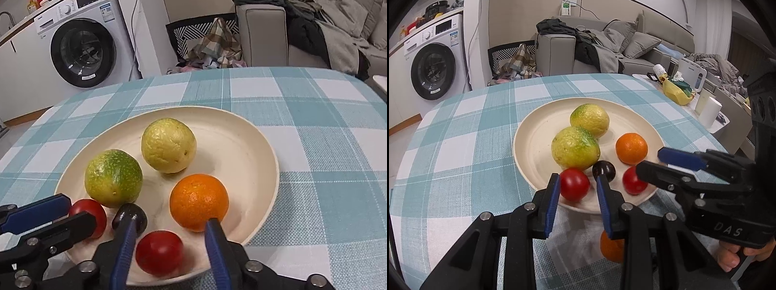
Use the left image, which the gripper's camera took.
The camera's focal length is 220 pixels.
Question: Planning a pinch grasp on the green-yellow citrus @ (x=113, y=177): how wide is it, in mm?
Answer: Roughly 45 millimeters.

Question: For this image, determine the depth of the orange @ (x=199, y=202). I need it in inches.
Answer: Roughly 5.1 inches.

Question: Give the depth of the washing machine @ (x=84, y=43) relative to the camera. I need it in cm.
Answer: Roughly 114.7 centimeters.

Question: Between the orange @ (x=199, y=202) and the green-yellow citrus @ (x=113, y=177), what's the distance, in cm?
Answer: Roughly 6.1 centimeters.

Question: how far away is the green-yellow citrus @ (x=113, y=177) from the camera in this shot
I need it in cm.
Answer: Roughly 15.0 centimeters.

